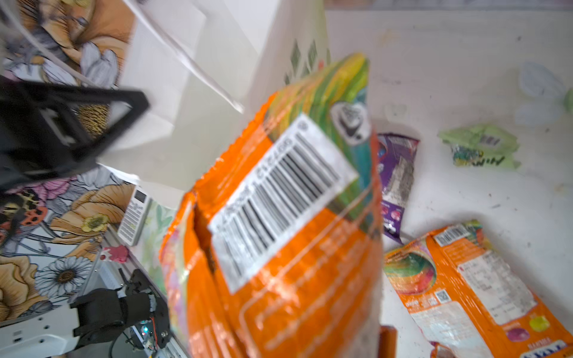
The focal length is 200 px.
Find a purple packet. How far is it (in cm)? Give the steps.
Position in the image: (398, 147)
Opposite edges: (384, 230), (398, 135)
Span in the image = sqrt((398 - 384)^2 + (230 - 135)^2) = 96 px
True span: about 13.1 cm
Depth = focal length * true span / span in the image = 200 * 13.1 / 96 = 27.3 cm
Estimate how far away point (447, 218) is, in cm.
27.4
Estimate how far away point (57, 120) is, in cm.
15.7
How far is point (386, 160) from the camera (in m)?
0.264
